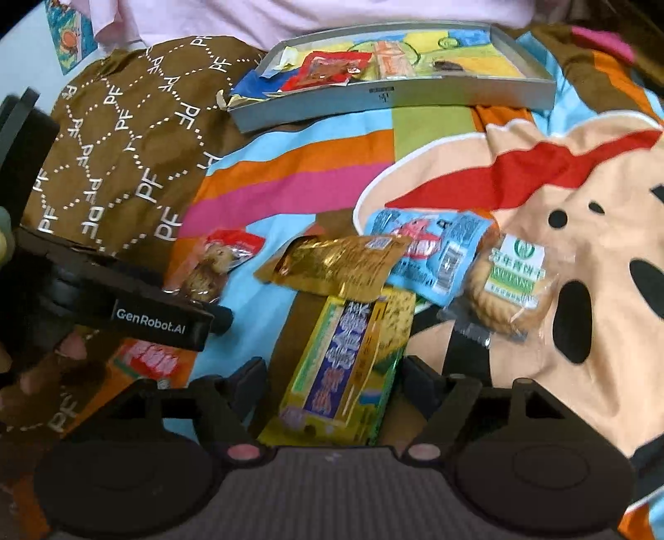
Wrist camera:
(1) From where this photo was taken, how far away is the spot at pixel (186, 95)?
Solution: About 0.282 m.
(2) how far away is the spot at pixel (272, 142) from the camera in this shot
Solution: I'd say 0.288 m.
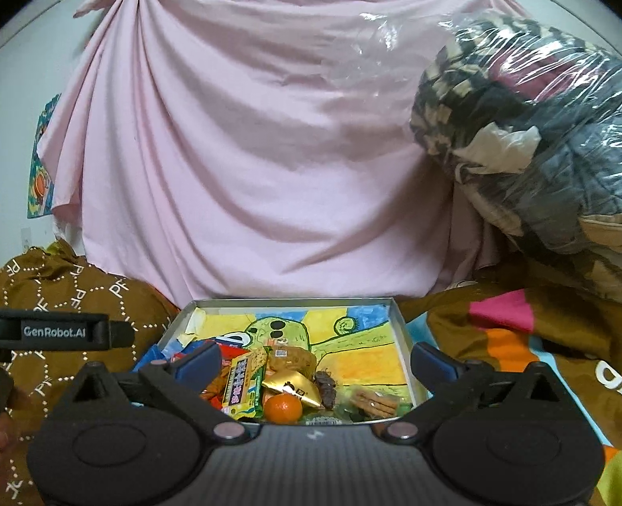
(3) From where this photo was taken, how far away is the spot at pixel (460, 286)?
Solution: About 0.451 m.
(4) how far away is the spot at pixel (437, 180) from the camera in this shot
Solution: I'd say 0.537 m.
